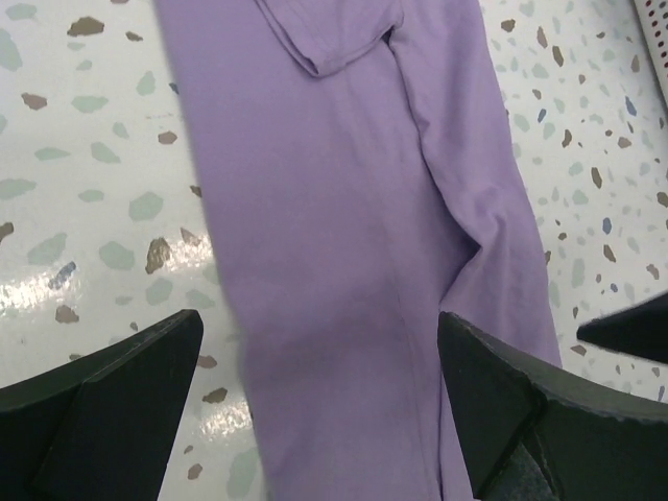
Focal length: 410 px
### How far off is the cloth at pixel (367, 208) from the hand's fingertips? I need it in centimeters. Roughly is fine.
around 14 cm

